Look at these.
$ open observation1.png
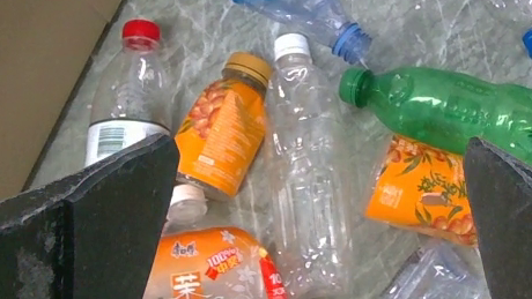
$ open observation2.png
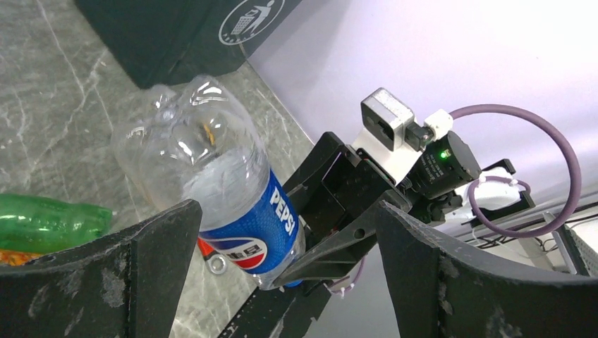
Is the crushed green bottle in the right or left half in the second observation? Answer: left
